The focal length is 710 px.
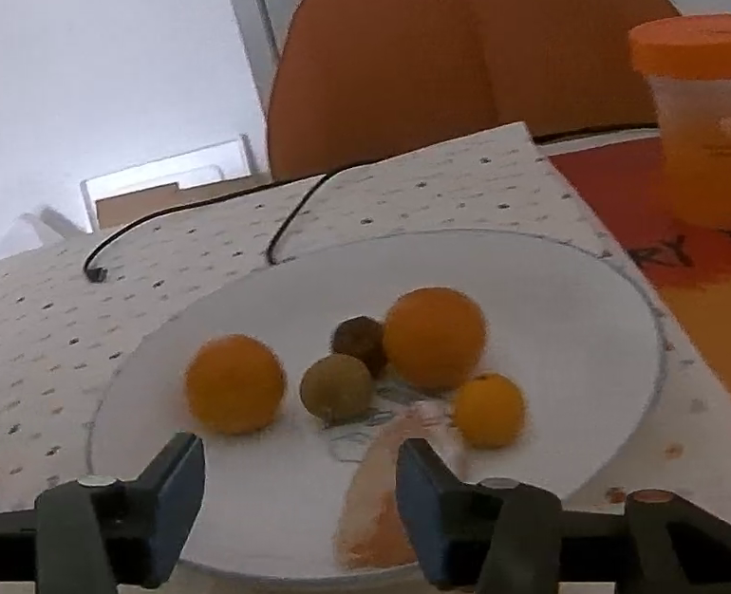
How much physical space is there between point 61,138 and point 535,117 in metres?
1.42

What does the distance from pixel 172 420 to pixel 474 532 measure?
20.2 cm

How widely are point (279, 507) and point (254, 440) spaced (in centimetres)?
4.3

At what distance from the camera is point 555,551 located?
78 millimetres

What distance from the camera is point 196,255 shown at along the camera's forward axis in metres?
0.49

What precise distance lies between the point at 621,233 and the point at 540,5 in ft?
1.42

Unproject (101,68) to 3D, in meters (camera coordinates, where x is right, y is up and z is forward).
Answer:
(-0.667, 0.585, 1.659)

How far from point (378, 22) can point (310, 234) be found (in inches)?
14.14

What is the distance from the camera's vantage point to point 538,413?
0.25 meters

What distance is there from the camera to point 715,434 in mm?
222

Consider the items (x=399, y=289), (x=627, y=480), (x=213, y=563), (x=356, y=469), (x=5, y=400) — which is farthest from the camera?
(x=5, y=400)

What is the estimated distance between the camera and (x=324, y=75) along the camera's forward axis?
704mm

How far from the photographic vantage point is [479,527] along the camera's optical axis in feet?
0.31

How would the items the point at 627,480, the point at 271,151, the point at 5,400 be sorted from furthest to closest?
the point at 271,151, the point at 5,400, the point at 627,480

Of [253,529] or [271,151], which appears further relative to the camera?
[271,151]

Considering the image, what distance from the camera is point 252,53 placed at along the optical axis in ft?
5.44

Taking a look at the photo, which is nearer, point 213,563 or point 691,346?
point 213,563

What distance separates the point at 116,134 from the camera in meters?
1.74

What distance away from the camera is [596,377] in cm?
23.3

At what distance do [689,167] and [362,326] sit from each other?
0.687ft

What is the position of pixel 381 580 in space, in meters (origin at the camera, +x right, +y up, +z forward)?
(0.005, -0.073, 0.175)

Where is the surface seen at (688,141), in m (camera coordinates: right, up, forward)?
(0.176, 0.082, 0.350)

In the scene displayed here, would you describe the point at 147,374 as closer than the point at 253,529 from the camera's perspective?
No
